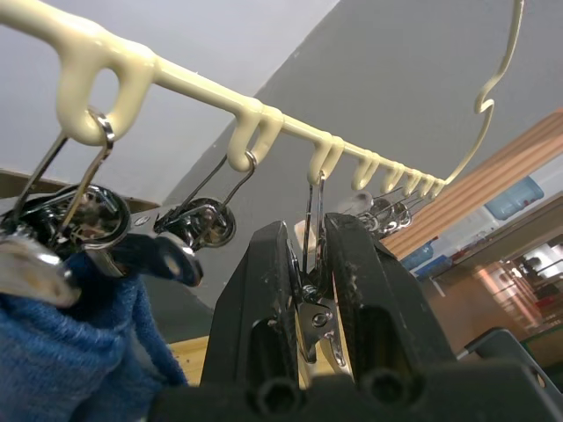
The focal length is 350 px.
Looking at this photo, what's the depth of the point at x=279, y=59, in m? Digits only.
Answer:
0.925
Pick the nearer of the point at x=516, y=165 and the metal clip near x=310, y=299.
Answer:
metal clip near x=310, y=299
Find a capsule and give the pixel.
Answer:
Not in the image
